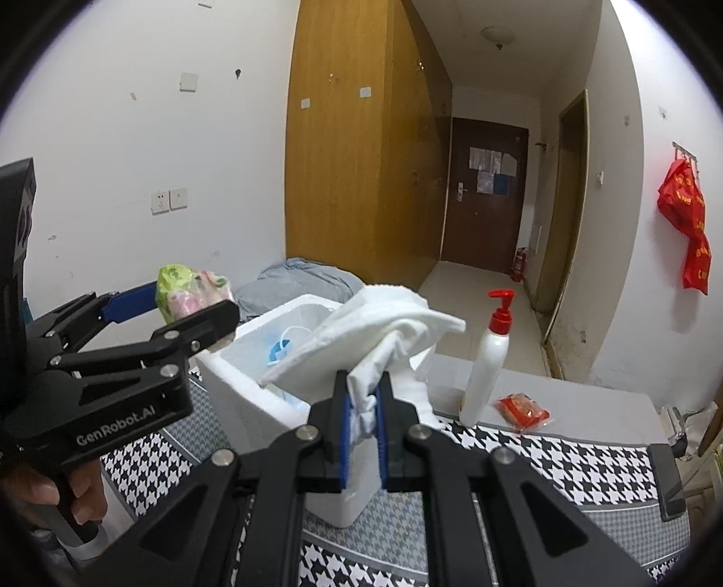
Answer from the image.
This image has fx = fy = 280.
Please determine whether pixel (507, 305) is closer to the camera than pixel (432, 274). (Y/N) Y
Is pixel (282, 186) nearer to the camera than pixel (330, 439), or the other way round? Of pixel (330, 439) and pixel (282, 186), the shallower in depth is pixel (330, 439).
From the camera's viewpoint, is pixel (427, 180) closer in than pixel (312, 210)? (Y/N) N
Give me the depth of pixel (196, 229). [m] The camera sees pixel (196, 229) at a depth of 1.03 m.
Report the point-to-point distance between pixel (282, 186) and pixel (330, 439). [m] The straight-line distance between pixel (282, 186) and pixel (330, 439) is 1.65 m.
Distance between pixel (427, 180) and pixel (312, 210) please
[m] distance from pixel (427, 180) to pixel (312, 210) is roughly 1.26 m
